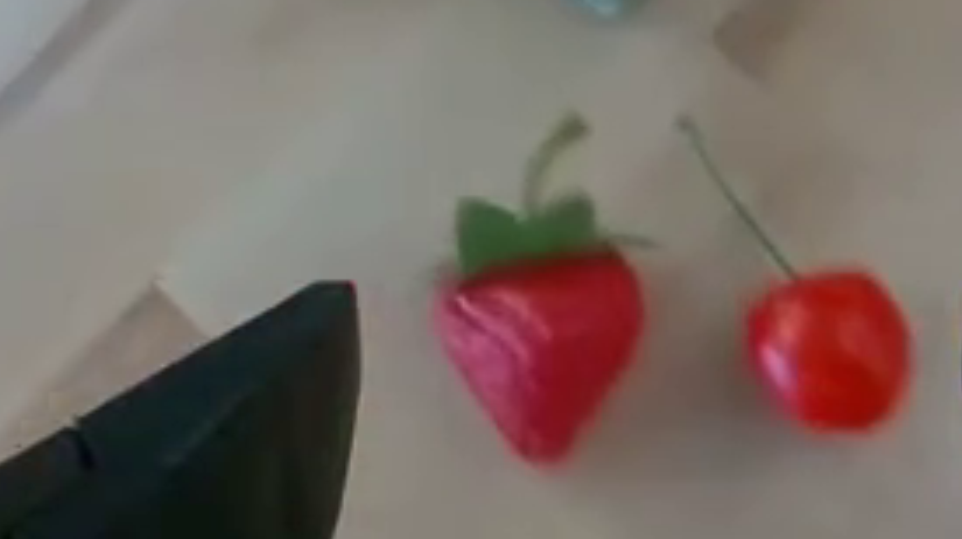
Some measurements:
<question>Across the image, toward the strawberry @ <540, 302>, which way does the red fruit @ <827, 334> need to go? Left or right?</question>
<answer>left</answer>
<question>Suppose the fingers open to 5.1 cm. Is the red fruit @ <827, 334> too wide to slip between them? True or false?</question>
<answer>false</answer>
